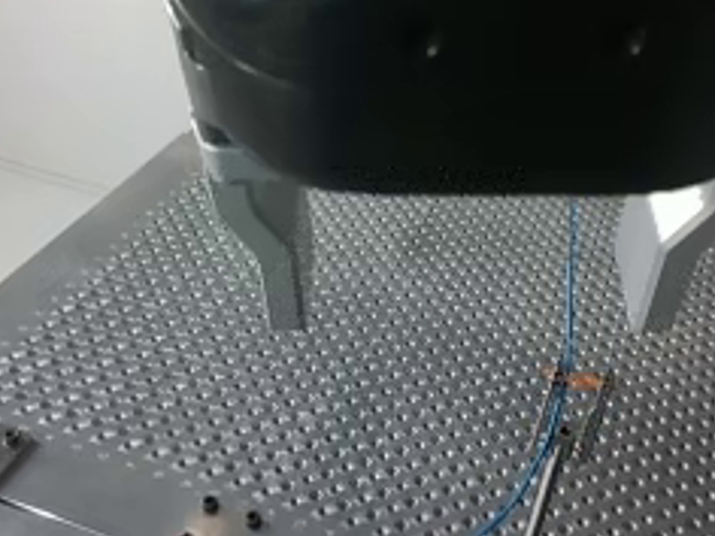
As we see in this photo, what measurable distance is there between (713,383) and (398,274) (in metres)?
0.28

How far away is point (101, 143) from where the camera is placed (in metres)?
1.99

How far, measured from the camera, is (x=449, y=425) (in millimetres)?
664

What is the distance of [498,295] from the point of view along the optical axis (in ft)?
2.61

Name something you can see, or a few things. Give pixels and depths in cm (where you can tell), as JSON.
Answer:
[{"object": "clip", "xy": [574, 377]}, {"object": "post", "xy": [543, 504], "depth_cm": 53.2}]

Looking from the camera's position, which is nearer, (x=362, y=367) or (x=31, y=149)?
(x=362, y=367)

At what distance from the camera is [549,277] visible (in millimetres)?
823

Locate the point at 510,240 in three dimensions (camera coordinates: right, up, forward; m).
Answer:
(0.145, 0.026, 0.863)

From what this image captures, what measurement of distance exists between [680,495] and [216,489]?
12.39 inches

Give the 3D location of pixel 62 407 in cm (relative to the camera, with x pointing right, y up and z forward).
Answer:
(-20.4, -9.7, 64.9)

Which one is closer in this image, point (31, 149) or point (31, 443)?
point (31, 443)

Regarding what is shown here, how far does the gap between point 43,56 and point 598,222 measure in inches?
54.42

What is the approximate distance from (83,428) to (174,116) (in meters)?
1.32

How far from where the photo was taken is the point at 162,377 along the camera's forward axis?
68.2 cm

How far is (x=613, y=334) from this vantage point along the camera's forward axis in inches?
30.03

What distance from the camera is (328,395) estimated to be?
67.9 cm

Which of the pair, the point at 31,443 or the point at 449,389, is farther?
the point at 449,389

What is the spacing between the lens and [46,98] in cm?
196.9
